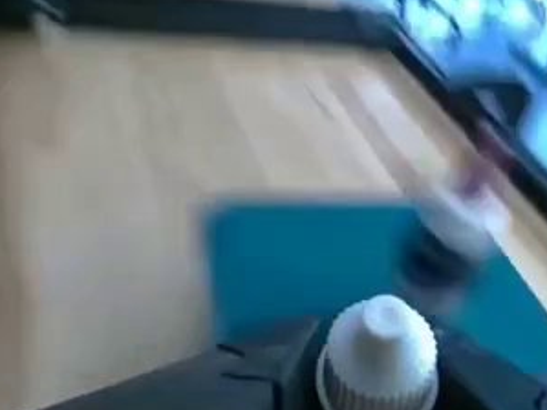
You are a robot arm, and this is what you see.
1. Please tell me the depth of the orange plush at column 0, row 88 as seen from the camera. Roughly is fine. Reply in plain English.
I can't answer that: there isn't an orange plush in the photo.
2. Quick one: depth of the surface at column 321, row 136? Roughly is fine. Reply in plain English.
Relative to the camera, the surface at column 321, row 136 sits at a depth of 17 inches.
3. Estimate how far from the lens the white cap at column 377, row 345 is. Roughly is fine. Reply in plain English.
The distance from the camera to the white cap at column 377, row 345 is 3 inches.
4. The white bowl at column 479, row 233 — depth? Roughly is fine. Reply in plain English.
I can't answer that: there isn't a white bowl in the photo.
